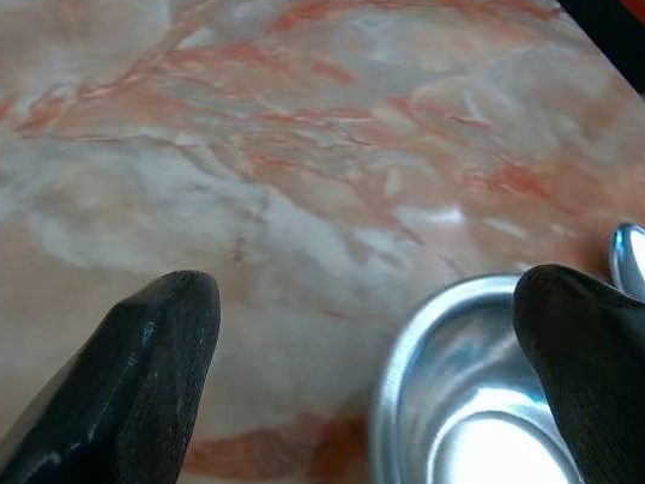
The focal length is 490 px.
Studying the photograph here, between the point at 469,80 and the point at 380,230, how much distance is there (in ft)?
0.59

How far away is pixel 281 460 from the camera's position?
149mm

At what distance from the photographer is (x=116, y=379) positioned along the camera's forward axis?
6.2cm

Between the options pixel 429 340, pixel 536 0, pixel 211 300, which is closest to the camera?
pixel 211 300

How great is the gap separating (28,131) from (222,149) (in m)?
0.08

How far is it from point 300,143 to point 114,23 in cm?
14.0

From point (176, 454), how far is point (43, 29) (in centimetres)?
27.8

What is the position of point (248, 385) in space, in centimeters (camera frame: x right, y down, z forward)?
(-2.5, 4.8, 16.4)

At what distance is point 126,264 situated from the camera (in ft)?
0.60

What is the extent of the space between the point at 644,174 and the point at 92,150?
13.05 inches

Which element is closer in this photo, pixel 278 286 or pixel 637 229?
pixel 278 286

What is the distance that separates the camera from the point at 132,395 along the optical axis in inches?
2.40

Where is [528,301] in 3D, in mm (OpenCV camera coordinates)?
(42, 12, 98)

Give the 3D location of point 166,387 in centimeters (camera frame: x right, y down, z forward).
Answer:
(-2.3, 2.1, 7.1)

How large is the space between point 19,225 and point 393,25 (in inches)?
11.97

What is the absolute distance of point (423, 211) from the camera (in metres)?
0.24

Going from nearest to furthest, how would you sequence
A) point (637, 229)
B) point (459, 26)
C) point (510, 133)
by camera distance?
point (637, 229) → point (510, 133) → point (459, 26)

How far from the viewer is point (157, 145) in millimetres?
231

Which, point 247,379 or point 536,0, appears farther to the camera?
point 536,0

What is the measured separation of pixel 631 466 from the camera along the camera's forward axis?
0.07 metres

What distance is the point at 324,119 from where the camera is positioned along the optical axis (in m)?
0.28

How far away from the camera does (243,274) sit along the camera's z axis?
0.19 metres

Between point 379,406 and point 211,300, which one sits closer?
point 211,300
